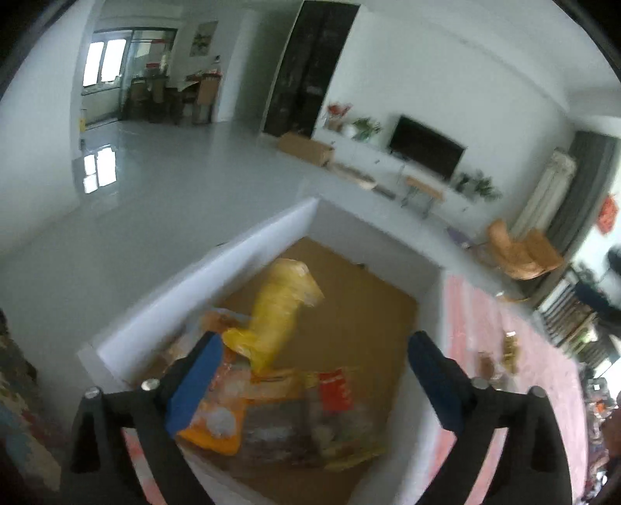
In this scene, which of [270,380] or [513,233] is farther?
[513,233]

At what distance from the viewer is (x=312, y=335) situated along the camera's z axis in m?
0.292

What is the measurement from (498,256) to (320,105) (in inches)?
98.86

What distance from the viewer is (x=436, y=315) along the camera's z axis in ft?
0.998

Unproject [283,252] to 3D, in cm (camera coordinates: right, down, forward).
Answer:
(-4.9, -1.9, 39.4)

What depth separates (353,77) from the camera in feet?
7.090

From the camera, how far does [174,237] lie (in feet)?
3.873

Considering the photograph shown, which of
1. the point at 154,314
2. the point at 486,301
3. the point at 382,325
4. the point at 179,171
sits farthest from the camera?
the point at 179,171

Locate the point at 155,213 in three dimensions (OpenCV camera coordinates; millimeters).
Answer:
(-1017, -321, 1262)

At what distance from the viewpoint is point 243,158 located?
2.204m

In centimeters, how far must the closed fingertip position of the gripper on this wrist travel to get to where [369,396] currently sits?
18.1

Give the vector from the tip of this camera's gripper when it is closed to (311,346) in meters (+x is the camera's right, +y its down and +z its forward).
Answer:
(-0.002, 0.067, 0.149)

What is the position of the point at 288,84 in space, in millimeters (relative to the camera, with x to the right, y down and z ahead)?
(-312, -2303, 2400)

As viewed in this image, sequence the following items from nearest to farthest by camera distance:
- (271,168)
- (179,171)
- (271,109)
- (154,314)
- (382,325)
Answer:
(154,314)
(382,325)
(179,171)
(271,168)
(271,109)

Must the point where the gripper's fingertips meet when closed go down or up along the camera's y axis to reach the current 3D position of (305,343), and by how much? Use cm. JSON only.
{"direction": "down", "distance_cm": 6.4}

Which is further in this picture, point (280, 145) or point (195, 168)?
point (280, 145)

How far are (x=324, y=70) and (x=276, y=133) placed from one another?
3.527 ft

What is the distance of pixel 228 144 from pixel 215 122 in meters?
1.215

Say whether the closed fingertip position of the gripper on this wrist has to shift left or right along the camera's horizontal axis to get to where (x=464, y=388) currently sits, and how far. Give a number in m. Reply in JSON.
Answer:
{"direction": "right", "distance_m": 0.050}

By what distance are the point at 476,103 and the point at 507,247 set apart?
1.654m

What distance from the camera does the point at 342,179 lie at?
7.959 feet

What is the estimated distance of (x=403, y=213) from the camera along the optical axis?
7.183ft

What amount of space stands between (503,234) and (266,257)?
7.193 feet

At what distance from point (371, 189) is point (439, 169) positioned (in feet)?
2.875

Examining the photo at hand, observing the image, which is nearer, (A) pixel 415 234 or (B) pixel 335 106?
(A) pixel 415 234

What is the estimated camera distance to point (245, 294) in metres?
0.321

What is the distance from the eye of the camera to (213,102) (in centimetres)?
283.9
